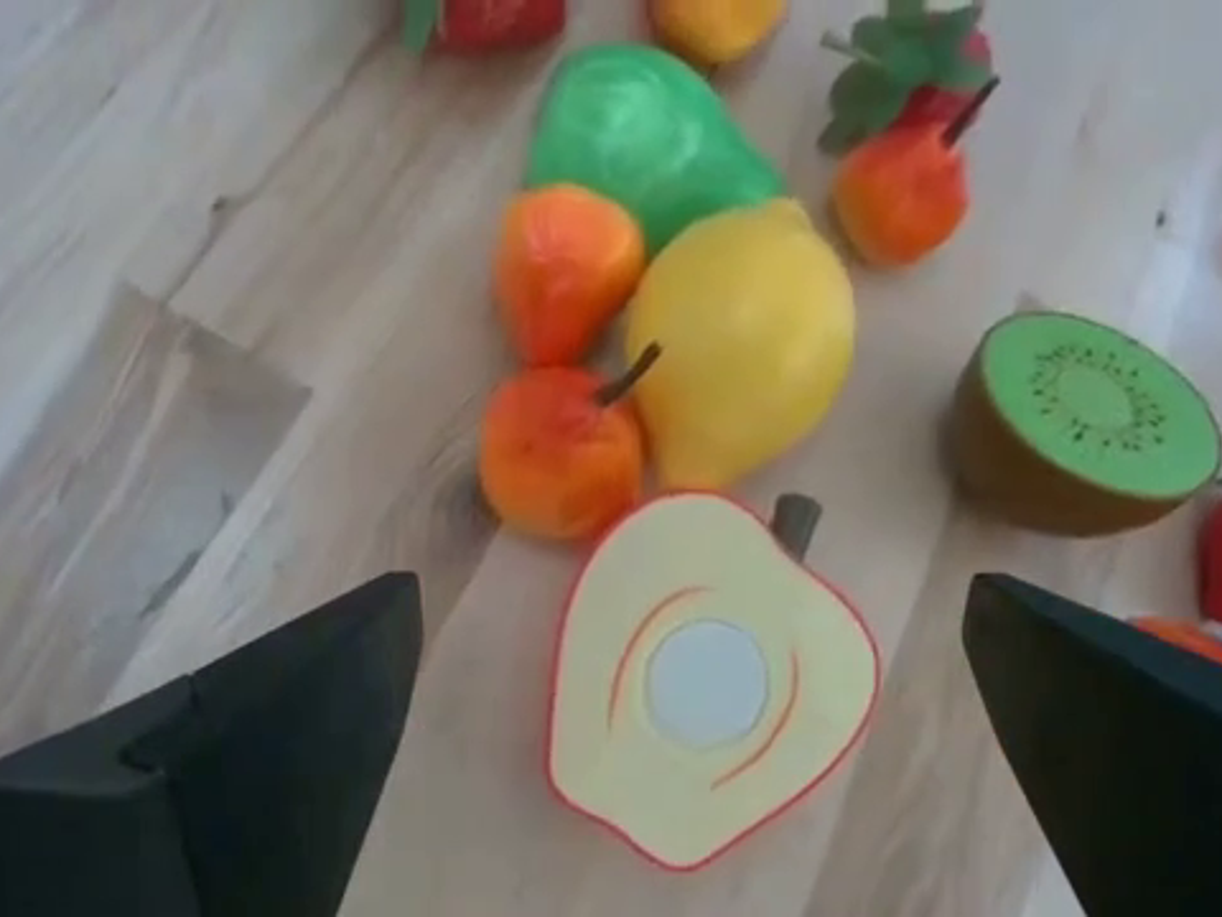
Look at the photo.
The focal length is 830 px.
1. Would a person carrying the halved kiwi over to the halved apple have to move it toward the right or the left side of the photo?
(A) right
(B) left
B
2. In the wrist camera image, which vertical direction is the halved apple from the halved kiwi? Select down or up.
(A) up
(B) down
B
3. Estimate the width of the halved apple: is it above 23 mm?
(A) Yes
(B) No
A
